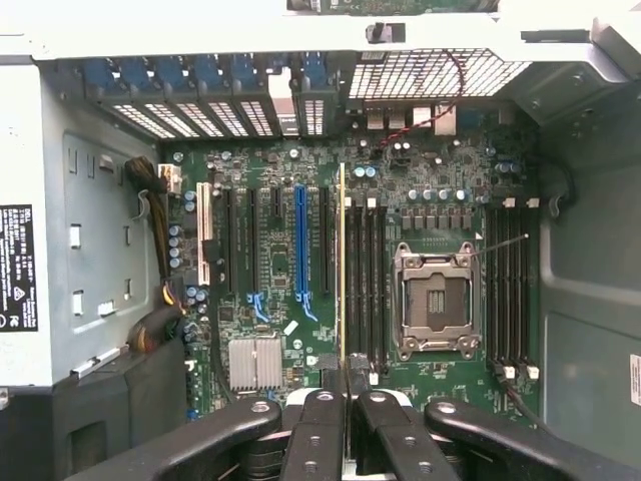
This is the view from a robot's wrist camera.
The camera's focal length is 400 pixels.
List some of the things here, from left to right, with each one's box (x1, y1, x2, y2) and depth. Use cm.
1. green motherboard: [163, 108, 539, 419], 34.0 cm
2. black memory slot: [223, 189, 237, 294], 33.4 cm
3. black memory slot: [247, 188, 260, 293], 33.3 cm
4. blue expansion slot: [294, 185, 317, 322], 33.5 cm
5. black memory slot: [319, 187, 332, 295], 33.6 cm
6. black memory slot: [345, 207, 361, 354], 34.0 cm
7. black memory slot: [356, 206, 370, 356], 34.1 cm
8. black memory slot: [366, 208, 380, 368], 33.9 cm
9. black memory slot: [376, 206, 389, 374], 34.1 cm
10. metal CPU socket: [393, 243, 481, 361], 34.1 cm
11. black memory slot: [486, 209, 499, 365], 34.1 cm
12. black memory slot: [496, 209, 508, 362], 34.1 cm
13. black memory slot: [501, 208, 514, 365], 34.3 cm
14. black memory slot: [505, 208, 519, 366], 34.0 cm
15. black memory slot: [512, 208, 523, 365], 34.1 cm
16. black memory slot: [520, 209, 536, 362], 34.1 cm

